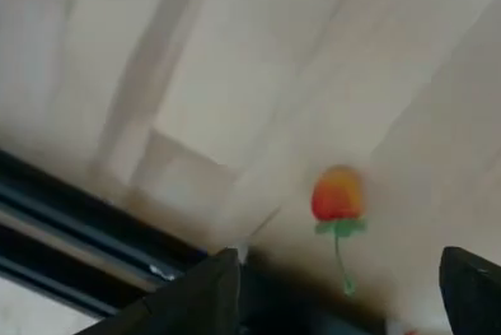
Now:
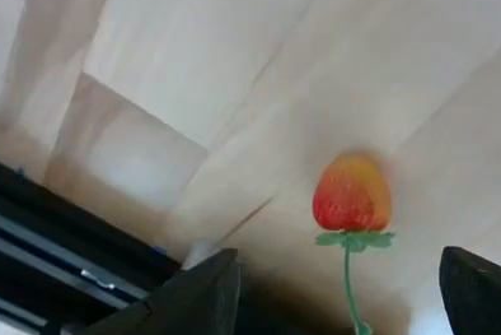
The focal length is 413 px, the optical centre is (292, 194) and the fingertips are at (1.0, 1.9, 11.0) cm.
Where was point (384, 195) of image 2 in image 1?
[359, 193]
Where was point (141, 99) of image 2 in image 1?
[193, 142]
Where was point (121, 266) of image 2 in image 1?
[178, 263]
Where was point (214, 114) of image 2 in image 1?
[240, 149]
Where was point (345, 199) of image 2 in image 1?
[332, 199]
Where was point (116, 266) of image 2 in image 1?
[175, 263]
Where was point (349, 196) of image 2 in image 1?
[334, 197]
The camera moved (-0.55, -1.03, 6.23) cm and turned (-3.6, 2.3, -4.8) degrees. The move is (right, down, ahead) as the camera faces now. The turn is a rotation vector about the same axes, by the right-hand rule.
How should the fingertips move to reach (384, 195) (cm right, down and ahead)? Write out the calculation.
Match in image 1: (359, 193)
Lens distortion: small
With the camera's turn undone = (359, 193) rotated by (3.6, -2.3, 4.8) degrees = (343, 172)
Parallax in x = 343 - 384 = -41 px
Pixels from centre = 343 - 292 = 51 px
Depth = (focal length * move right - pixels from centre * move ahead) / parallax = (413 * (-0.55) - 51 * 6.23) / (-41) = (-227.15 - 317.73) / (-41) = -544.88 / (-41) = 13.3 cm
Right of the camera = (x - centre x) * depth / focal length = (384 - 292) * 13.3 / 413 = 3.0 cm
Down from the camera = (y - centre y) * depth / focal length = (195 - 194) * 13.3 / 413 = 0.0 cm
Offset = (right, down, depth) - fingertips = (3.0, 0.0, 13.3) - (1.0, 1.9, 11.0) = (2.0, -1.9, 2.3) cm
Would the fingertips close on that exact spot? no
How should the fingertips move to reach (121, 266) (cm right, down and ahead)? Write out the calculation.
Match in image 1: (178, 263)
Lens distortion: small
With the camera's turn undone = (178, 263) rotated by (3.6, -2.3, 4.8) degrees = (157, 227)
Parallax in y = 227 - 266 = -39 px
Pixels from centre = 227 - 194 = 33 px
Depth = (focal length * move down - pixels from centre * move ahead) / parallax = (413 * (-1.03) - 33 * 6.23) / (-39) = (-425.39 - 205.59) / (-39) = -630.98 / (-39) = 16.2 cm
Right of the camera = (x - centre x) * depth / focal length = (121 - 292) * 16.2 / 413 = -6.7 cm
Down from the camera = (y - centre y) * depth / focal length = (266 - 194) * 16.2 / 413 = 2.8 cm
Offset = (right, down, depth) - fingertips = (-6.7, 2.8, 16.2) - (1.0, 1.9, 11.0) = (-7.7, 0.9, 5.2) cm
Would the fingertips close on that exact spot? no
